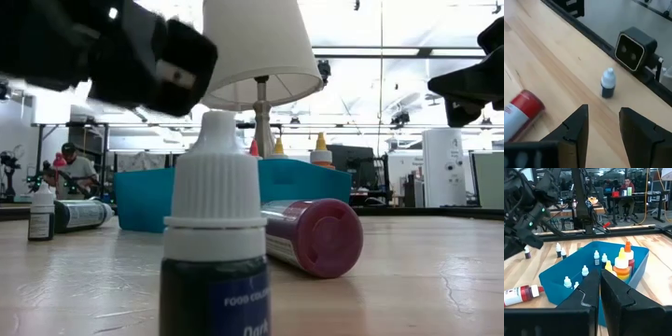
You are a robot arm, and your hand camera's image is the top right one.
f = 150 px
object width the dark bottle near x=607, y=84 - 18 millimeters
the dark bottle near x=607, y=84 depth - 178 millimeters
